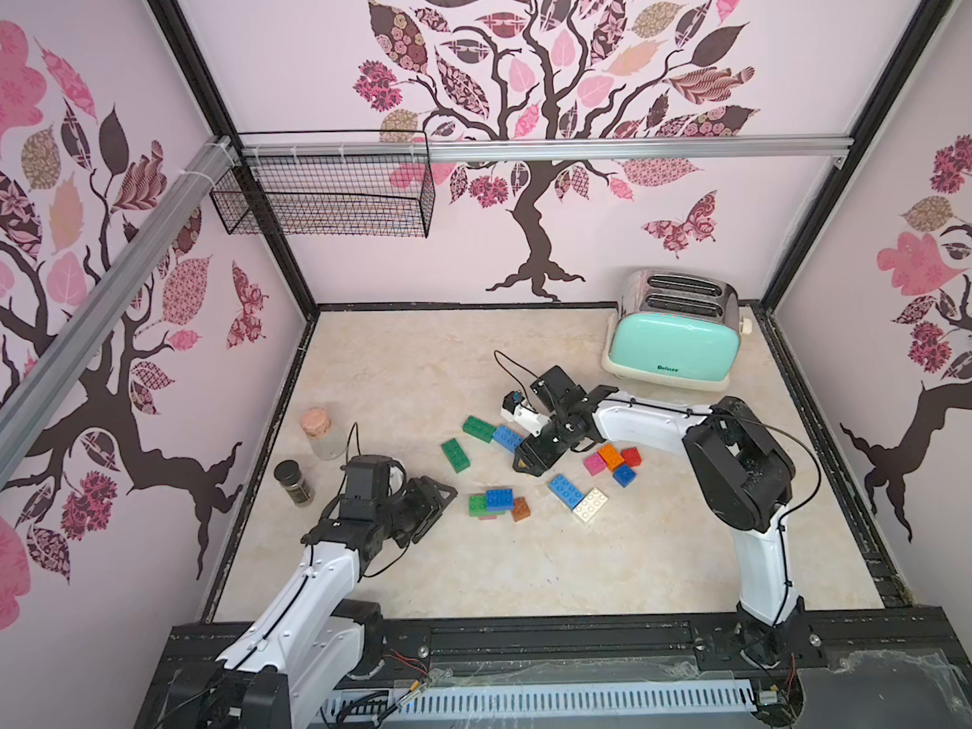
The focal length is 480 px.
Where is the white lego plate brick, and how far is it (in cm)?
(589, 505), 88.6 cm
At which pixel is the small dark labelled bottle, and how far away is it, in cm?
(288, 472), 83.8 cm
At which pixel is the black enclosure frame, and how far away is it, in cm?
(182, 685), 40.5 cm
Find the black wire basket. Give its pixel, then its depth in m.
(378, 199), 0.832 m
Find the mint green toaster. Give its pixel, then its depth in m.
(679, 330), 0.957 m
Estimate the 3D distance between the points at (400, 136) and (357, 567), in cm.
76.5
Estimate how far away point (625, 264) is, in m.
1.213
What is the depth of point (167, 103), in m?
0.811
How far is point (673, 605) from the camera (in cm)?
79.9
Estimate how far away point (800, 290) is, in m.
1.194
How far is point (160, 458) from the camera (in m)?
0.764
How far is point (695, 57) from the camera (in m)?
0.846
